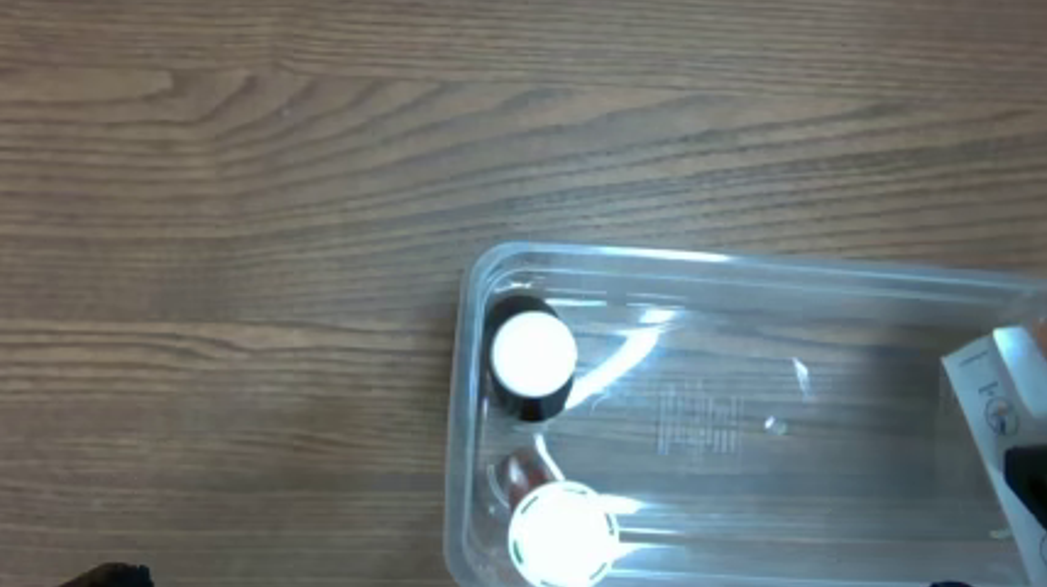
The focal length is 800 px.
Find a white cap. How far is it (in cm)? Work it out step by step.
Location: (563, 534)
Opposite edges: (510, 538), (617, 538)
Span in the image = 617 - 510 = 107 px
Physical span: about 3.3 cm
Depth = focal length * physical span / span in the image = 800 * 3.3 / 107 = 24.7 cm
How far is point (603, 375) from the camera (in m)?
0.391
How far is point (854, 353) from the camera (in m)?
0.404
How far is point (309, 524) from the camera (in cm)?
37.2
